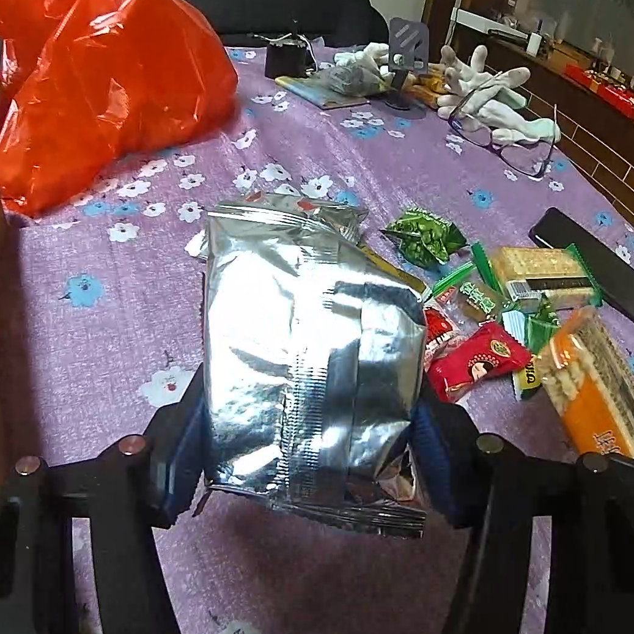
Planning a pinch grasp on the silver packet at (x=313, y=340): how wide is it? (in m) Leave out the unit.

0.058

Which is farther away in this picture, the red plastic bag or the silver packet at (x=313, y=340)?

red plastic bag

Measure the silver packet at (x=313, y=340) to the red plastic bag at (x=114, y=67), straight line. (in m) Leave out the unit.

0.267

